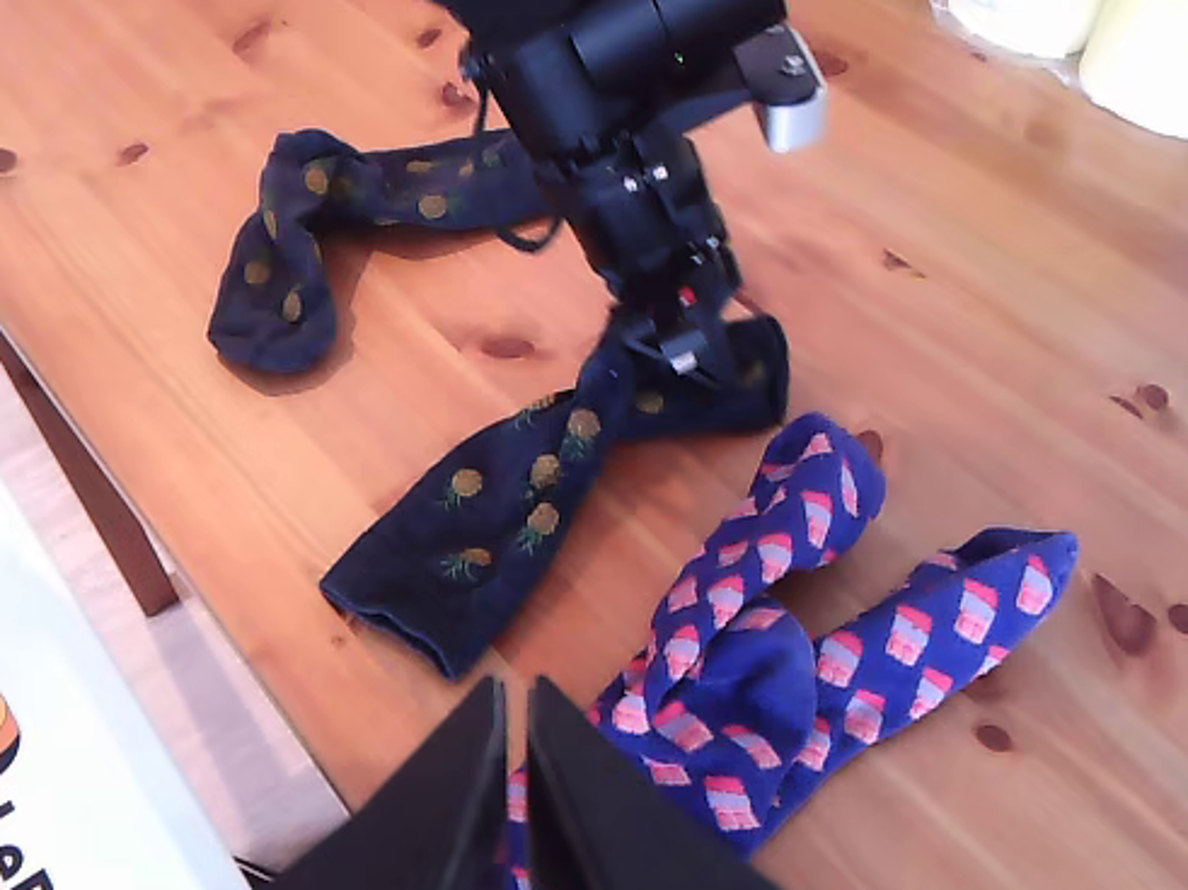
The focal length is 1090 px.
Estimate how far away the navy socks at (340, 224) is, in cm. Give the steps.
Actual size ~ 18.7 cm
Edge pixels: (217, 301), (490, 131)
Size in the image = sqrt((490 - 217)**2 + (301 - 131)**2) = 322 px
Depth = focal length * actual size / size in the image = 1090 * 18.7 / 322 = 63.3 cm
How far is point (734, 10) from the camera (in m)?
0.392
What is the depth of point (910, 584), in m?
0.466
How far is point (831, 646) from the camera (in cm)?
43.0
